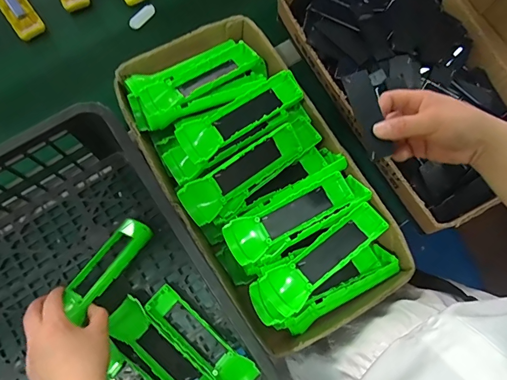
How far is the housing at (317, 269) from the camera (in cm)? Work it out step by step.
Edge pixels: (255, 311), (384, 219)
Physical span: about 18.3 cm
Span in the image = sqrt((384 - 255)^2 + (311 - 219)^2) = 158 px
Focal length: about 390 px
Distance = focal length * physical span / span in the image = 390 * 18.3 / 158 = 45.2 cm
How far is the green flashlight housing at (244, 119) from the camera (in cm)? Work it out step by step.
Edge pixels: (183, 150), (297, 81)
Physical span: about 16.9 cm
Span in the image = sqrt((297 - 183)^2 + (150 - 81)^2) = 133 px
Distance = focal length * physical span / span in the image = 390 * 16.9 / 133 = 49.6 cm
